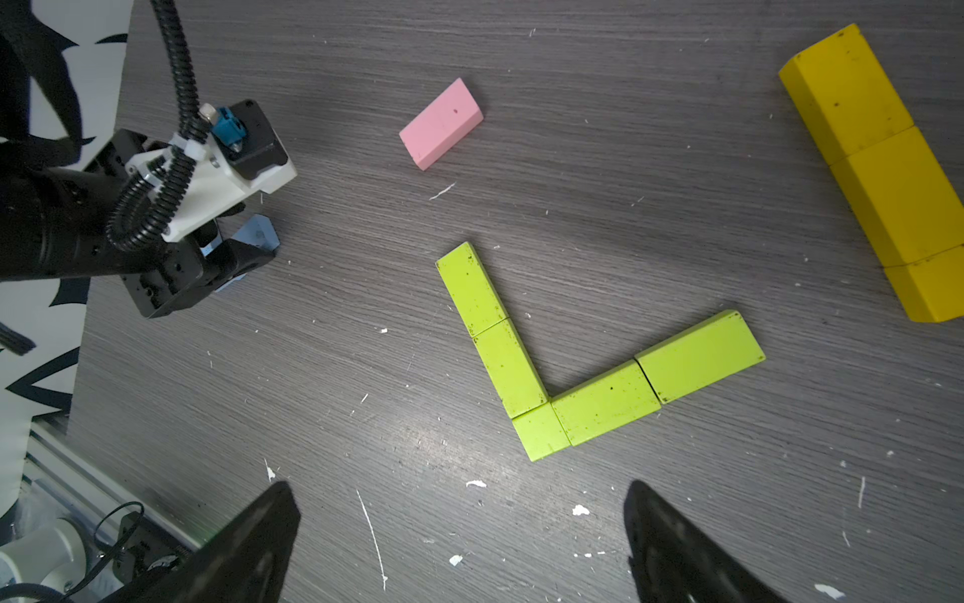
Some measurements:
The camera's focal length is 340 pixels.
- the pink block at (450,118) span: 2.3 in
